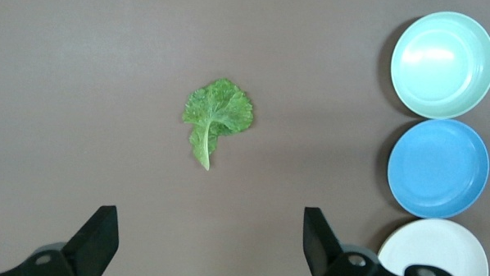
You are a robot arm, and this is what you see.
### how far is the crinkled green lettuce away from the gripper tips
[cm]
44.1 centimetres away.

